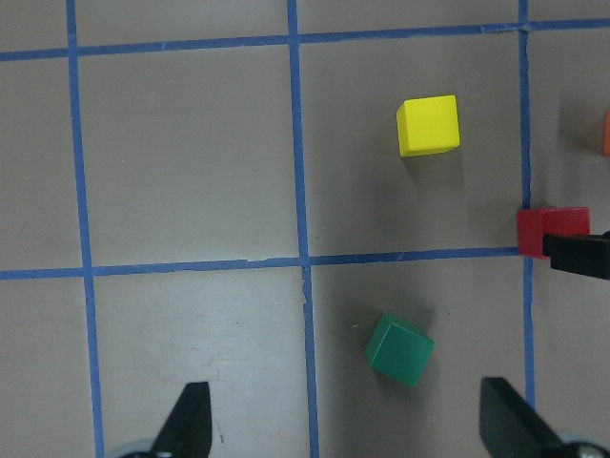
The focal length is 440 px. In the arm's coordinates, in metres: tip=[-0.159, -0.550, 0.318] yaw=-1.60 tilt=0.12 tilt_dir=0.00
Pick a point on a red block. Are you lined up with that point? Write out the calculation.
Red block: pixel (562, 221)
Spot straight below the gripper: (323, 284)
Error right in the picture ≈ 0.233 m
Error up in the picture ≈ 0.062 m
Picture right, in the arm's axes = (cos(yaw), sin(yaw)) = (cos(-1.60), sin(-1.60)) = (-0.029, -1.000)
Picture up, in the arm's axes = (-sin(yaw), cos(yaw)) = (1.000, -0.029)
Move = error right × picture right + error up × picture up = 0.233 × (-0.029, -1.000) + 0.062 × (1.000, -0.029) = (0.055, -0.235) m
Goal = tip + move = (-0.159, -0.550) + (0.055, -0.235) = (-0.104, -0.785) m
Length of the move = √(0.055² + (-0.235)²) = 0.241 m
Lined up (within 0.02 m)? 0.241 ≥ 0.02, so no
